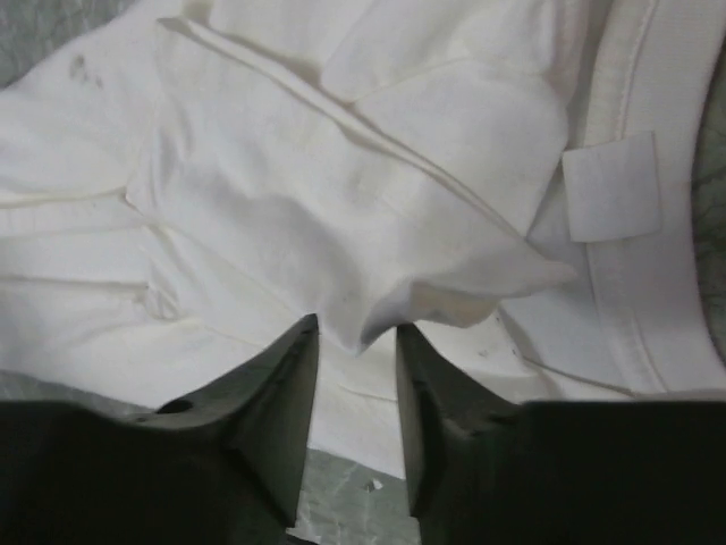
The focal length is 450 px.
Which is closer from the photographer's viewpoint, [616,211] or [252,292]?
[616,211]

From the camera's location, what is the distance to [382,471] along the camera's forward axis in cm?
24.8

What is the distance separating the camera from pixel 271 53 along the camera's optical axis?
18.2 cm

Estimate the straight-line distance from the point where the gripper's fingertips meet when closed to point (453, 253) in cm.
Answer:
5.1

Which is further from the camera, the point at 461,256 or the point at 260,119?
the point at 260,119

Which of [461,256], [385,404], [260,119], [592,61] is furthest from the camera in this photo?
[385,404]

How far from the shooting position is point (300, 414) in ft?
0.398

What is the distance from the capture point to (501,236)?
6.40 inches

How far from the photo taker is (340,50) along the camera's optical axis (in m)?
0.167

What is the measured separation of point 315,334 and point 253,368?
54mm

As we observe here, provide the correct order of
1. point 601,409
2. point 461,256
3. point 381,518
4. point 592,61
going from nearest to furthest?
point 601,409 → point 592,61 → point 461,256 → point 381,518

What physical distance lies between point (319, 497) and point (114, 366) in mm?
205

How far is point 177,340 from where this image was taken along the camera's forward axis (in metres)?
0.300

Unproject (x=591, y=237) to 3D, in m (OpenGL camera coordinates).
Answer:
(0.073, 0.011, -0.149)

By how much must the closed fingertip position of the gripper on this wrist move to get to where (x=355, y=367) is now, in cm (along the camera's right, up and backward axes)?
(-0.3, -3.1, -7.8)

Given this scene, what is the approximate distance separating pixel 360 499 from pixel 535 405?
10.75 inches

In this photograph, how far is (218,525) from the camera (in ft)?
0.219

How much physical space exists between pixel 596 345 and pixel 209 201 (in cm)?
18.4

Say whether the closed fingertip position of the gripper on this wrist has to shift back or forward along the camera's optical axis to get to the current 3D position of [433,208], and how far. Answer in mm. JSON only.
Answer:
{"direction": "forward", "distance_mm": 23}

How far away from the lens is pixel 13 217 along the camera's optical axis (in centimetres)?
34.5

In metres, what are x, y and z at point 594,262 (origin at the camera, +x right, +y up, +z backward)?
(0.076, 0.002, -0.152)

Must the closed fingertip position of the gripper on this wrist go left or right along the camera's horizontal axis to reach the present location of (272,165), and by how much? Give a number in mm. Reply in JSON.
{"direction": "left", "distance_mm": 40}

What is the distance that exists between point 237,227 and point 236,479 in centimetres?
16.4

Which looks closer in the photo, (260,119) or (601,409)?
(601,409)

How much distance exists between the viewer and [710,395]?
5.92 inches

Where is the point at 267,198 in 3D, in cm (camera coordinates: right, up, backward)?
(-5.0, 3.4, -21.0)

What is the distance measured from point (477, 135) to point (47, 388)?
0.521 meters
